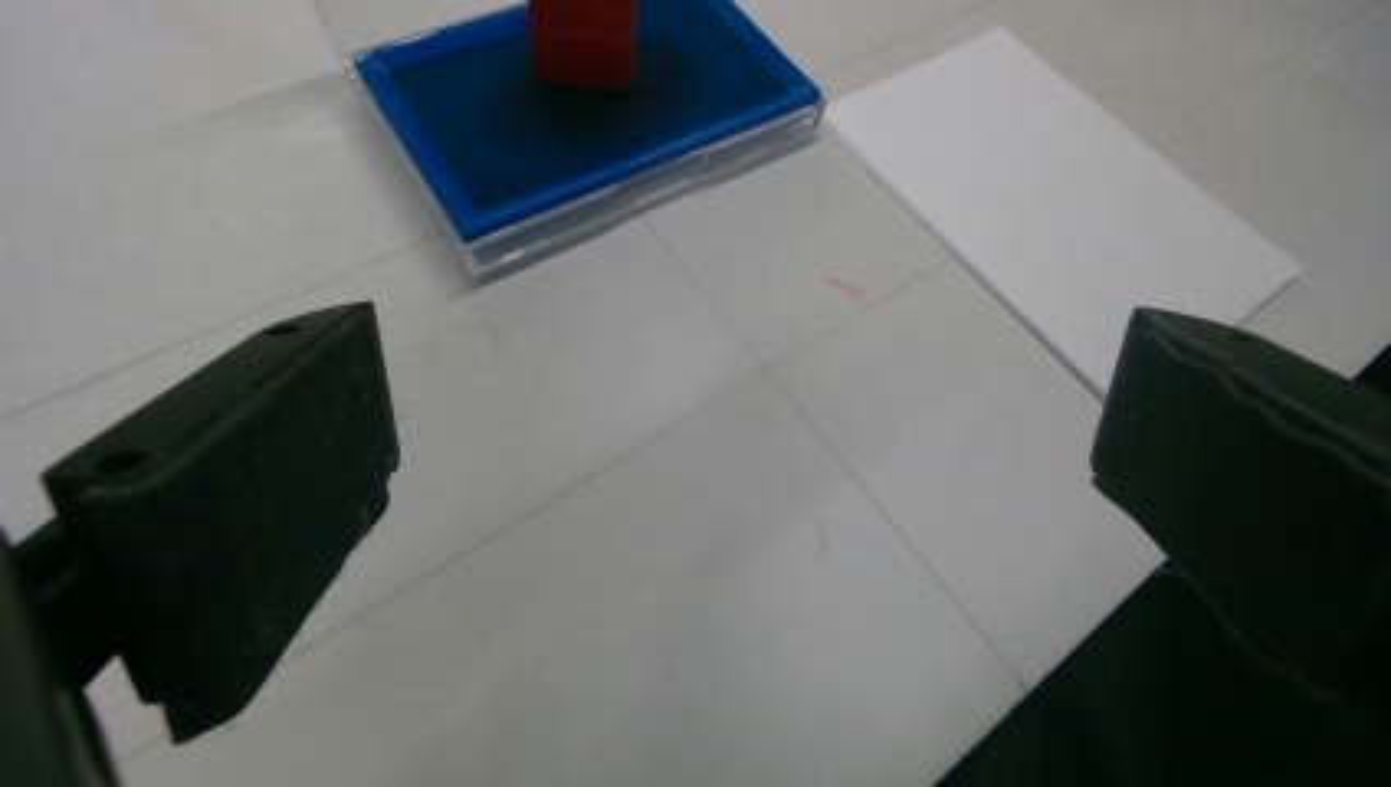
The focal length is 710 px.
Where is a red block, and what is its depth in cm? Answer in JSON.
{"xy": [572, 40], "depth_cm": 22.1}
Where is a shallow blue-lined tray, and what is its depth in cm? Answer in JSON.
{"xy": [519, 145], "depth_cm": 21.9}
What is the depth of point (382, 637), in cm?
16.2
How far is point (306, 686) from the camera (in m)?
0.156
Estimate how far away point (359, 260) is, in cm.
21.0
